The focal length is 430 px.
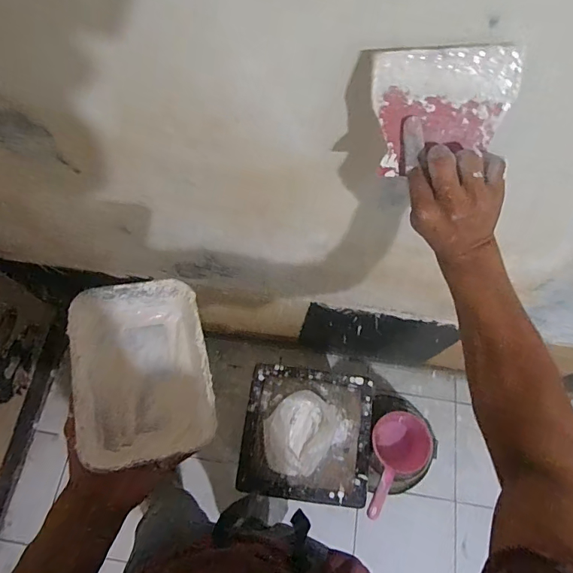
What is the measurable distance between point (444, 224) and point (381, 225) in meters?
0.287

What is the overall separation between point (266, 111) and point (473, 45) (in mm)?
225

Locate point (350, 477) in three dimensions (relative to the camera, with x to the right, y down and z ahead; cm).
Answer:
(14.5, 43.3, 98.3)

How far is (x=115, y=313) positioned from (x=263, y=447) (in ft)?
2.098

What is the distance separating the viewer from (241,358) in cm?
136.2

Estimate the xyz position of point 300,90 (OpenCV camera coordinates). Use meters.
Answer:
(0.015, -0.208, 0.462)

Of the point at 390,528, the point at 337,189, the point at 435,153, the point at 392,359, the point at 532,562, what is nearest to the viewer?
the point at 532,562

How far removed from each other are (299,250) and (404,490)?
858mm

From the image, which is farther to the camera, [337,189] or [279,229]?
[279,229]

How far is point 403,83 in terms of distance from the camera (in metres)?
0.382

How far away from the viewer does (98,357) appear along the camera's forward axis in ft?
1.425

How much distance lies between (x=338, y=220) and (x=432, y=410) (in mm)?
925

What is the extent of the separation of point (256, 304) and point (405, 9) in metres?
0.777

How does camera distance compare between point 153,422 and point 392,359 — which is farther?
point 392,359

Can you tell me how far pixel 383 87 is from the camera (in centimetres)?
38.6

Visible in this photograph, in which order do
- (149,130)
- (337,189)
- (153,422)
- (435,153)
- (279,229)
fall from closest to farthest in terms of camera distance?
(435,153) → (153,422) → (149,130) → (337,189) → (279,229)

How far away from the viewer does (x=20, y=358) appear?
1163mm

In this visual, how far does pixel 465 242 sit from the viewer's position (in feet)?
1.368

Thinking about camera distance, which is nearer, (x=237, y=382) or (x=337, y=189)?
(x=337, y=189)

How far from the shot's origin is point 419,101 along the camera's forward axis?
0.389 meters

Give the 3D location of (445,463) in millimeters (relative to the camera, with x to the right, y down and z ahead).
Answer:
(484, 539, 1323)

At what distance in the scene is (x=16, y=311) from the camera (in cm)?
110.7

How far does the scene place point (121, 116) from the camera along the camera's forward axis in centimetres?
52.3
